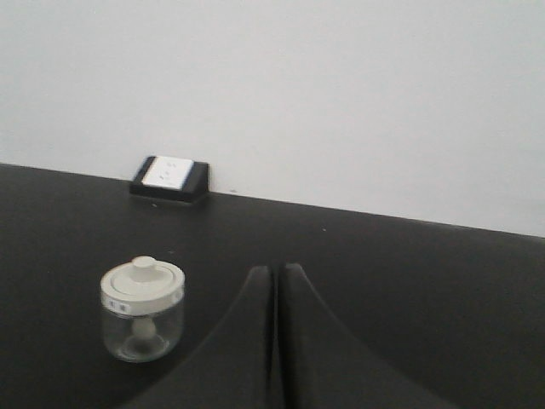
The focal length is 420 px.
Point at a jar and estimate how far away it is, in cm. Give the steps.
Position in the image: (142, 290)
Endpoints: (142, 256), (142, 361)
Size in pixels = 361 - 256 = 105 px
Actual size ≈ 10.5 cm
Depth = focal length * actual size / size in pixels = 420 * 10.5 / 105 = 42.0 cm
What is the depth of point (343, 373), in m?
0.068
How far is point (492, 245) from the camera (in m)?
0.788
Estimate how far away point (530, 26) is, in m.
0.725
